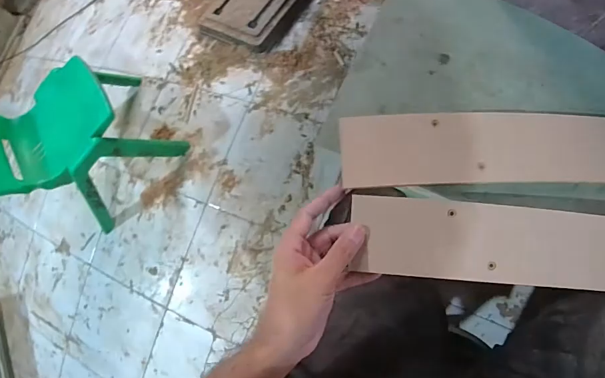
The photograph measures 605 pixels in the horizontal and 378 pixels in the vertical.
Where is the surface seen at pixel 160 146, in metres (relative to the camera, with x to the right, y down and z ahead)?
(-0.381, -0.124, 1.065)

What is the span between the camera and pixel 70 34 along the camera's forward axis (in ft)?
4.410

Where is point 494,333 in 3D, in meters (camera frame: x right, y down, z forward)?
(0.448, 0.318, 0.827)

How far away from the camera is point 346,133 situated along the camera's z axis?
1.210 ft

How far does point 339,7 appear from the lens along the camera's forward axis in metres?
1.111

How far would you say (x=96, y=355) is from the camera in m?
1.032

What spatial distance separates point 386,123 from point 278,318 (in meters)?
0.195

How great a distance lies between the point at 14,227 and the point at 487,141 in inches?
58.73

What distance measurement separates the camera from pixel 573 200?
0.325 metres

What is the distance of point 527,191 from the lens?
337 mm

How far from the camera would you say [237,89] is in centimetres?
111.0

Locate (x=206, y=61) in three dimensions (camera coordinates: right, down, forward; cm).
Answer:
(-28.0, -38.5, 116.0)

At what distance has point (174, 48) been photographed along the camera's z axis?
1206 mm

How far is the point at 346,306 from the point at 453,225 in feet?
0.630

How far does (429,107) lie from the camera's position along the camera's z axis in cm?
36.8
